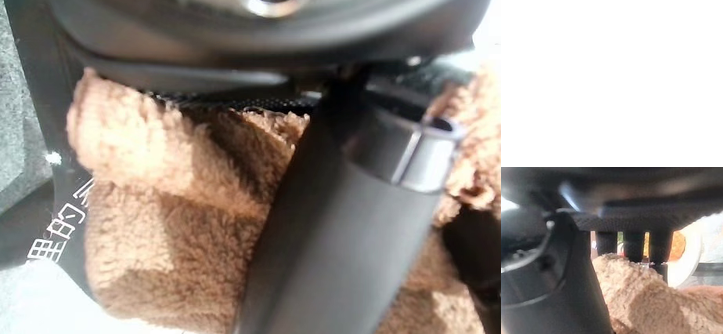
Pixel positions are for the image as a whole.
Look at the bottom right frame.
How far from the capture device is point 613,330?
81 mm

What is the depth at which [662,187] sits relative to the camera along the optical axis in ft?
0.170

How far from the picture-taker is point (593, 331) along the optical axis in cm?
6.3

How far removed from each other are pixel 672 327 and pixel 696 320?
12 mm

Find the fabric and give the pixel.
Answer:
[666,326]

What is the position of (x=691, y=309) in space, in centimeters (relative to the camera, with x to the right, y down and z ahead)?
(4.0, 3.0, 8.4)

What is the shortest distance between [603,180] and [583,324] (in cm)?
4.6

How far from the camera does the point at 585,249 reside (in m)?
0.062

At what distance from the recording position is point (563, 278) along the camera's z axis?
51mm

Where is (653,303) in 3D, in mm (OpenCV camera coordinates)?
(22, 27, 87)

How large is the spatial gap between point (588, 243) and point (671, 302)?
2.07 inches

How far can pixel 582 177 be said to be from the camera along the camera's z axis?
50 millimetres

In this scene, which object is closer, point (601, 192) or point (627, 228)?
point (601, 192)

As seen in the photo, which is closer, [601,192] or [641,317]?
[601,192]

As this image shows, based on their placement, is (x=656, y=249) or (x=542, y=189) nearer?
(x=542, y=189)

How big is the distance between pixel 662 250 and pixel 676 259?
0.391 meters

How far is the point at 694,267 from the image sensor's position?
0.427 metres

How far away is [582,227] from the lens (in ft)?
0.233
